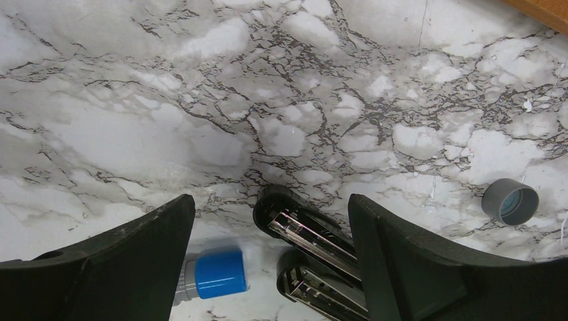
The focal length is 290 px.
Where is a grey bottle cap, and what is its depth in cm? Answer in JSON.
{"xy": [510, 202], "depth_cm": 22.2}
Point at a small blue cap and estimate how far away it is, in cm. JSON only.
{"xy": [220, 267], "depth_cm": 18.9}
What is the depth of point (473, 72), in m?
0.191
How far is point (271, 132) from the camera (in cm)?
18.6
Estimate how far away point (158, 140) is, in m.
0.179
